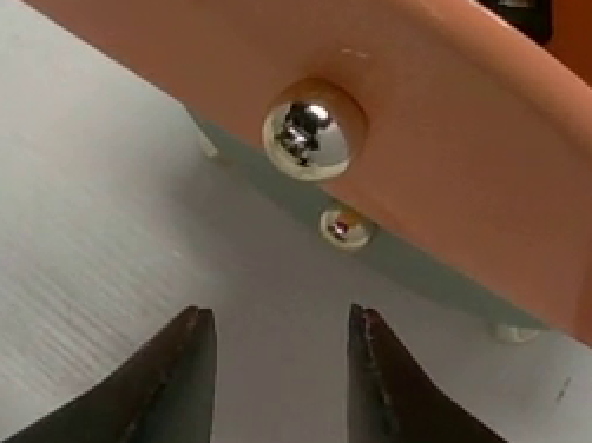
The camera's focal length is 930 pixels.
the shiny knob at [314, 126] physical width = 0.02 m
depth to the shiny knob at [314, 126] = 0.20 m
